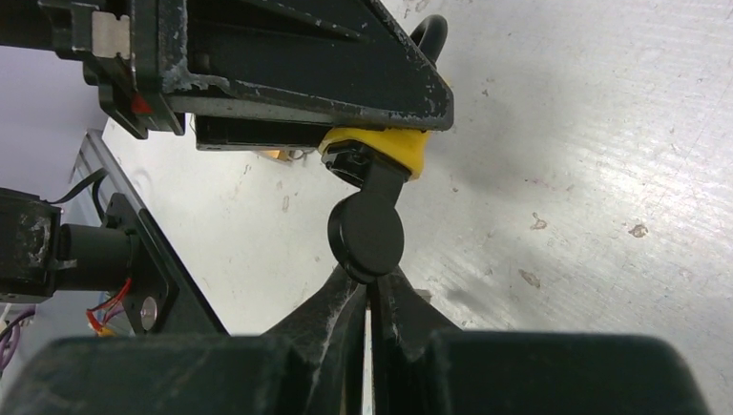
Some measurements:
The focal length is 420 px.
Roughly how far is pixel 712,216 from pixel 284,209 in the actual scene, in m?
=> 0.232 m
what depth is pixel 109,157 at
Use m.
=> 0.541 m
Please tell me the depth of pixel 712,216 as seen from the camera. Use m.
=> 0.138 m
